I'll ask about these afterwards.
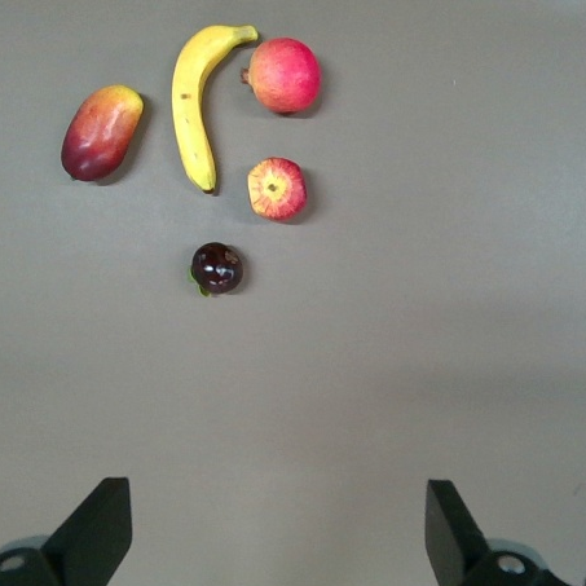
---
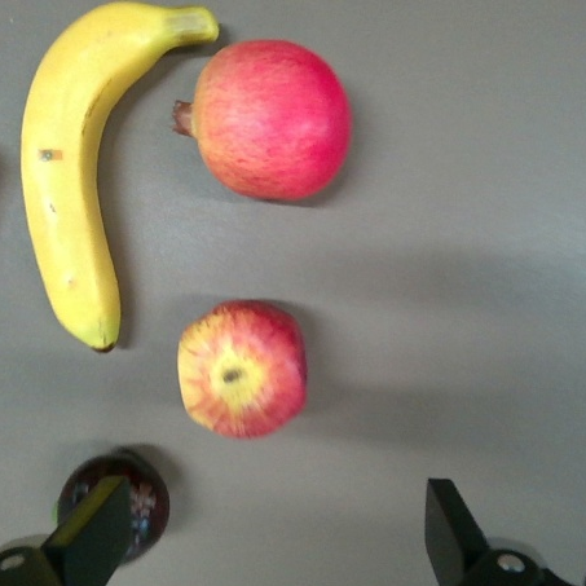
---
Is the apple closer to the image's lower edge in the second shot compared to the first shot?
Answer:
yes
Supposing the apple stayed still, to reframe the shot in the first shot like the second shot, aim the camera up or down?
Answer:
up
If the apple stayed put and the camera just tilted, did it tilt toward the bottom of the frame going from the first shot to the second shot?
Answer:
no
